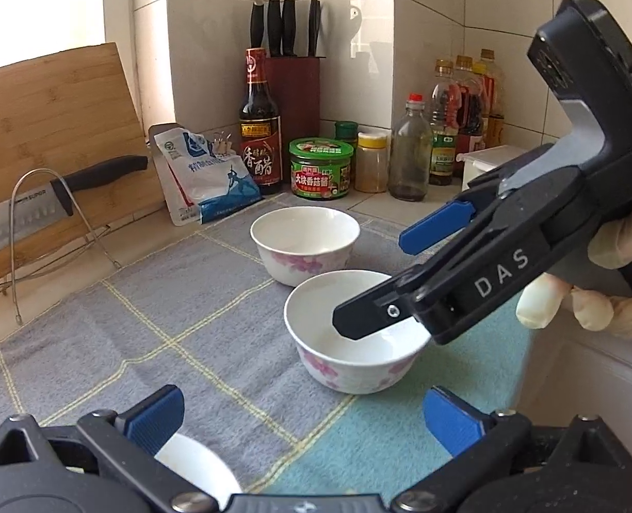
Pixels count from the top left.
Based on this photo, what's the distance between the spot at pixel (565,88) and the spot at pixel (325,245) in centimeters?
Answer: approx. 32.8 centimetres
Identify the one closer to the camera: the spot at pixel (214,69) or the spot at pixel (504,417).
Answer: the spot at pixel (504,417)
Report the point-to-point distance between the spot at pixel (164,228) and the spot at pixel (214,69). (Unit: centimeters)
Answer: approx. 29.7 centimetres
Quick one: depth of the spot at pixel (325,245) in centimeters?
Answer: approx. 44.1 centimetres
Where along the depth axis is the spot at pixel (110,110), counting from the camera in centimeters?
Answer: approx. 43.5 centimetres
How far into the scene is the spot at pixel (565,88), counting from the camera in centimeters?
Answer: approx. 13.6 centimetres
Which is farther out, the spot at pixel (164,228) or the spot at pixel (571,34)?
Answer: the spot at pixel (164,228)
